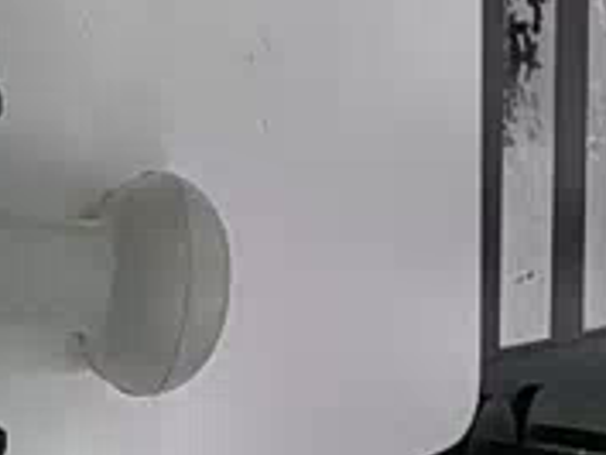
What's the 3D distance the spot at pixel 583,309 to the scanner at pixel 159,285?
2876 mm

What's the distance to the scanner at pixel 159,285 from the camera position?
198 mm

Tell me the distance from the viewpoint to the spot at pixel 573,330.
2761 mm

